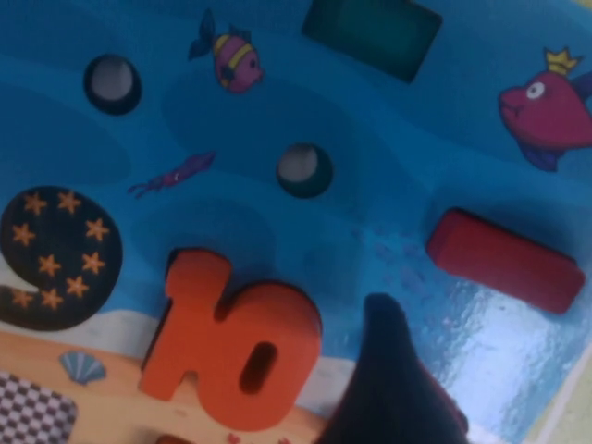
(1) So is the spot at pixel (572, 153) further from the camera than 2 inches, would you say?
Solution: yes
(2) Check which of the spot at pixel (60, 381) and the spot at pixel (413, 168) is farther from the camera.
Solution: spot at pixel (60, 381)
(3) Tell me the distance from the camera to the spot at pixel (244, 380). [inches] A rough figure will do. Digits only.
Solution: 6
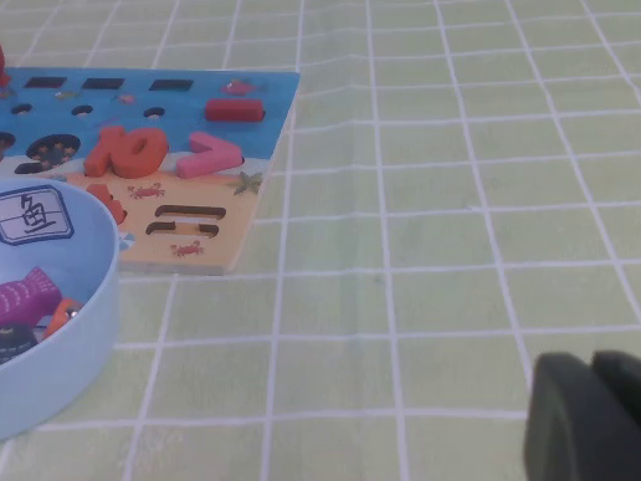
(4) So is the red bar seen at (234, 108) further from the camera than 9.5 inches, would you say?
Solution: yes
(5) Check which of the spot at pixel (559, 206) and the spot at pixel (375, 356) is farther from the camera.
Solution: spot at pixel (559, 206)
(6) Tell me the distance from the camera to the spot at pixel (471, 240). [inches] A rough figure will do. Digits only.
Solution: 13
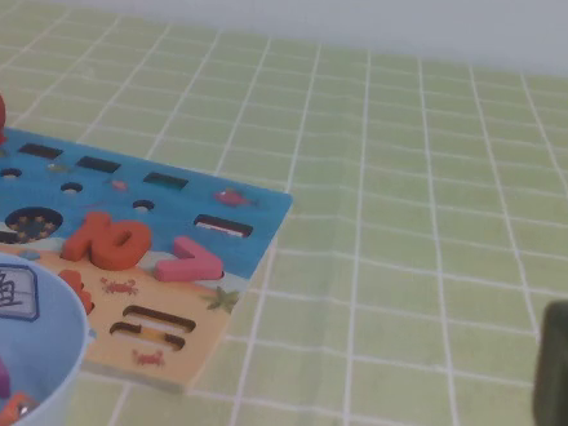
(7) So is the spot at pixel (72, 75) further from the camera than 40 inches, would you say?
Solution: no
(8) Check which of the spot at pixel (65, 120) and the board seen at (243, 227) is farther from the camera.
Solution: spot at pixel (65, 120)
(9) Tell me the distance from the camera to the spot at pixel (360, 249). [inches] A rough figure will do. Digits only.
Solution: 18
